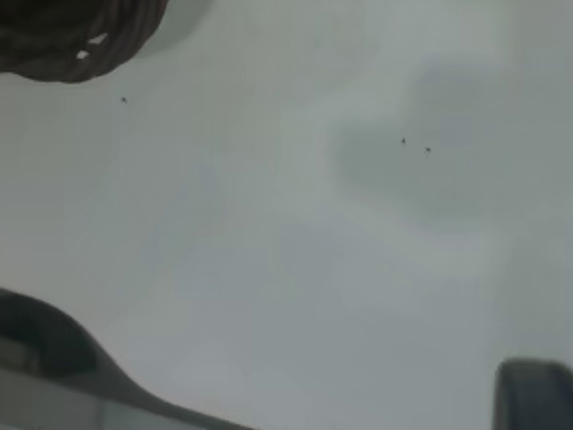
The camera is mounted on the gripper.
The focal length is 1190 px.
Prompt: How far apart are the spot at (366, 350) and the spot at (263, 225) in real space, point to point? Answer in millimetres.
Response: 63

Prompt: If you stretched a string from the spot at (292, 344) straight to the spot at (388, 374), how long would it be? Answer in millimetres.
Response: 38

Prompt: How far is the spot at (292, 344) from where the picture was taken? Answer in millimetres.
Response: 460

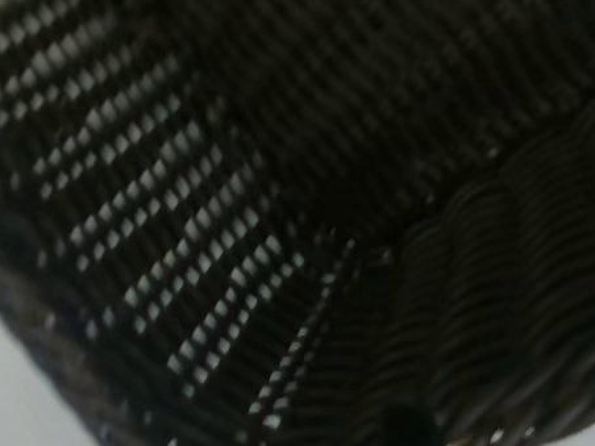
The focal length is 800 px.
Prompt: How far apart are the spot at (317, 109) and the spot at (262, 124) in real space, point to point? Answer in millimetres.
Response: 20

Prompt: If you stretched a string from the spot at (575, 45) straight to the spot at (307, 184), how long would it be? Answer in millimetres.
Response: 89

Prompt: How far is the spot at (307, 184) from where the picture was taken? Answer in millimetres.
Response: 261

